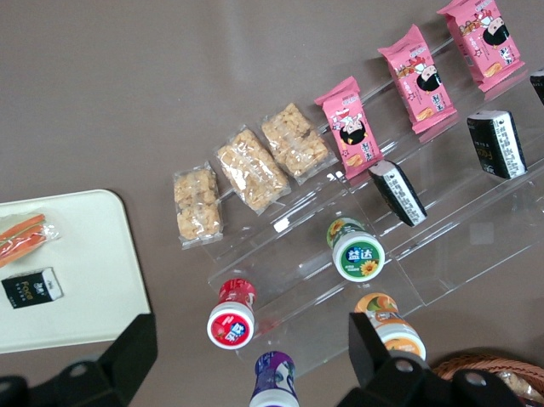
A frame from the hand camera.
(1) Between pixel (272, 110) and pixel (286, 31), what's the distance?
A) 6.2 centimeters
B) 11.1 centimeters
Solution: B
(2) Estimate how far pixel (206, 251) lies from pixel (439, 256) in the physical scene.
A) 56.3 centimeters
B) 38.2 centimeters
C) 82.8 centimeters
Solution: B
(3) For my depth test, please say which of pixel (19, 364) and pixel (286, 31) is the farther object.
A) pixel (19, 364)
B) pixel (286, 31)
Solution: A
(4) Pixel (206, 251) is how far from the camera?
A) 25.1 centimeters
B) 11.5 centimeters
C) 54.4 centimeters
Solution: C
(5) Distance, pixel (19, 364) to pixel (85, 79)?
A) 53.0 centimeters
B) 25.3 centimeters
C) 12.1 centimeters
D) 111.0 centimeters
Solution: A
